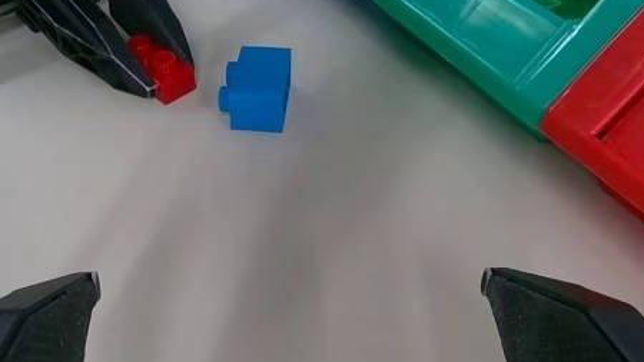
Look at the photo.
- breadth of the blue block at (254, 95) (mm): 23
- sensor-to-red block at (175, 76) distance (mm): 221
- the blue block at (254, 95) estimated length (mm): 32
